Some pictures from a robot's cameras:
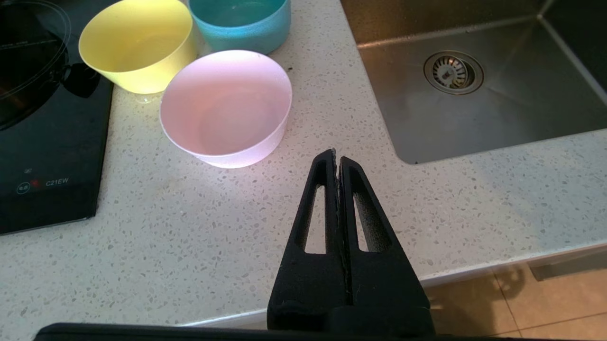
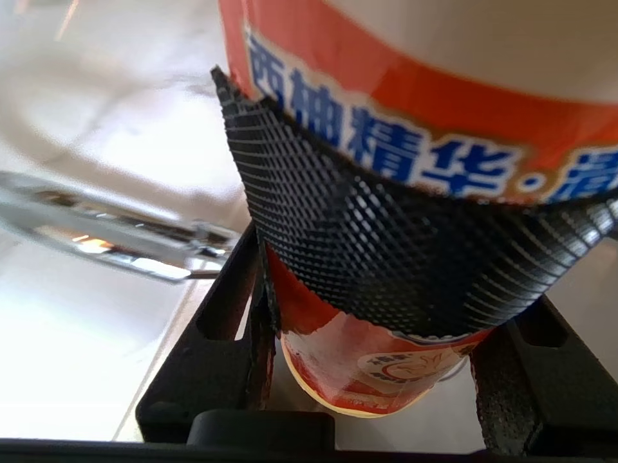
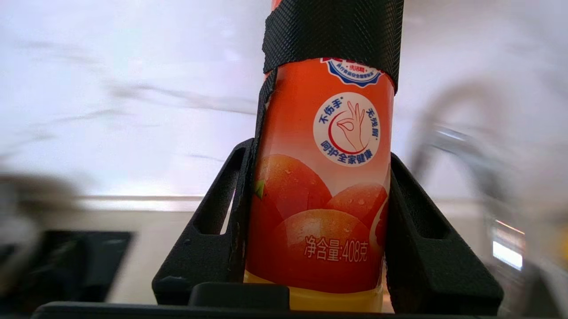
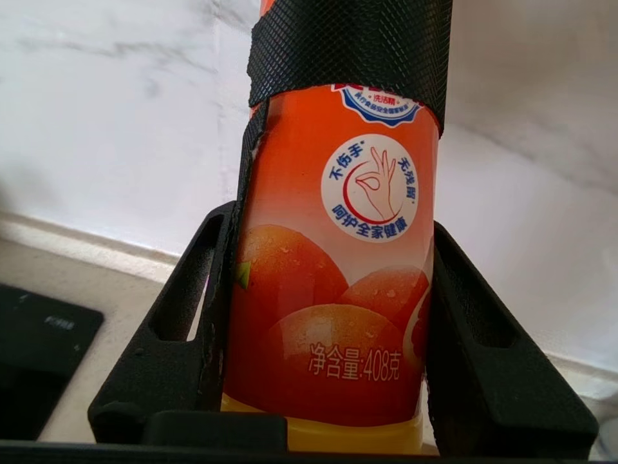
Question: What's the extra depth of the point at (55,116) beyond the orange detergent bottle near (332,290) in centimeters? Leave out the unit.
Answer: 18.0

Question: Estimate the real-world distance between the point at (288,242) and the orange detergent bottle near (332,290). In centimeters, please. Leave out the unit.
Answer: 1.5

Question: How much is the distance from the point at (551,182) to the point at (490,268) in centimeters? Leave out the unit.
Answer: 10.0

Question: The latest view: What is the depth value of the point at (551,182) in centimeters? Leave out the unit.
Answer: 24.4

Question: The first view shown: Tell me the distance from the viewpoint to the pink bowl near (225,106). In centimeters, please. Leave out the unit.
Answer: 31.4

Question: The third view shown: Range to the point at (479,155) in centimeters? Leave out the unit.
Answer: 42.8

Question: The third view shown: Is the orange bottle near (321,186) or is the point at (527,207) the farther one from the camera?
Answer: point at (527,207)

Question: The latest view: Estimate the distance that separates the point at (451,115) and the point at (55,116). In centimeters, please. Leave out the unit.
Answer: 25.0

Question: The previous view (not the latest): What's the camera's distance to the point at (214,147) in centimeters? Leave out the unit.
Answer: 44.3

